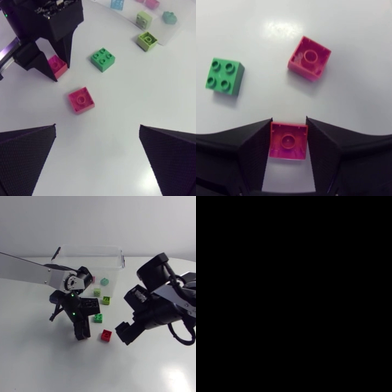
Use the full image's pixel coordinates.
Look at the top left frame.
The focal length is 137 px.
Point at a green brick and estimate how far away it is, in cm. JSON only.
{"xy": [103, 58], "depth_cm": 23.5}
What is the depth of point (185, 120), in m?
0.218
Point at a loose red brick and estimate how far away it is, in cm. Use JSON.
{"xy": [80, 100], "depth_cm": 21.3}
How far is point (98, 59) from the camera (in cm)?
23.4
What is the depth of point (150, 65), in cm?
25.4
